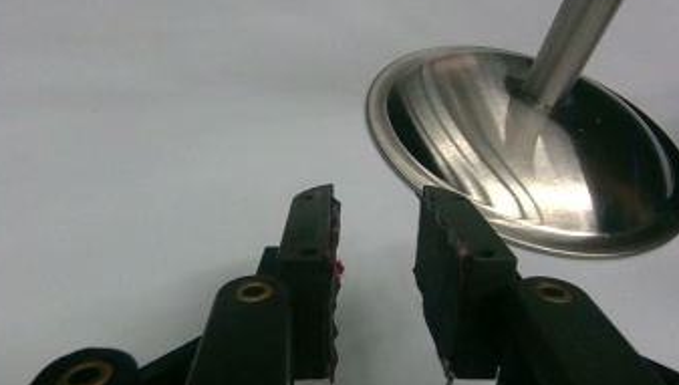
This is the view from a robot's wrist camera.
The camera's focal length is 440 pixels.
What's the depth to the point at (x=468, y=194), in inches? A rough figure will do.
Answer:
Its depth is about 7 inches.
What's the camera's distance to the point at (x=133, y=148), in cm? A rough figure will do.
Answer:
17 centimetres, roughly.
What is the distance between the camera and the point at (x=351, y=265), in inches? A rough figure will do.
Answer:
Its depth is about 6 inches.
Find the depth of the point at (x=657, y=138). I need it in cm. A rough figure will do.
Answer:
Approximately 20 centimetres.
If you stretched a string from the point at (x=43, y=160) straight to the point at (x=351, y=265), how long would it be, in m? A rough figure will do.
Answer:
roughly 0.12 metres
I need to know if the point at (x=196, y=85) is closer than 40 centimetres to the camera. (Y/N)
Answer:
Y
